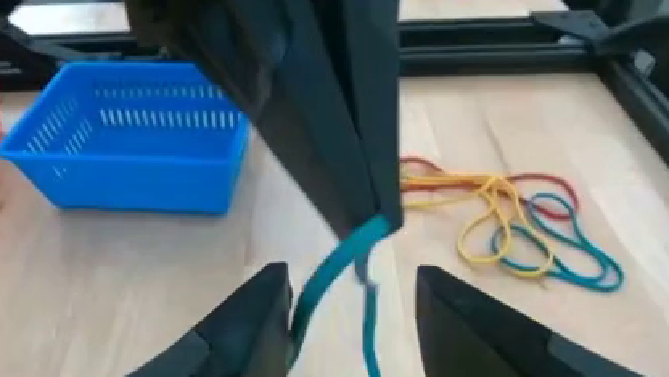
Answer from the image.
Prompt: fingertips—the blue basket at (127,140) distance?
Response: approximately 34.3 centimetres

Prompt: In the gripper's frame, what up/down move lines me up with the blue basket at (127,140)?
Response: down 4.7 centimetres

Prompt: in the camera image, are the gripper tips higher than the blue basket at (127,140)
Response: no

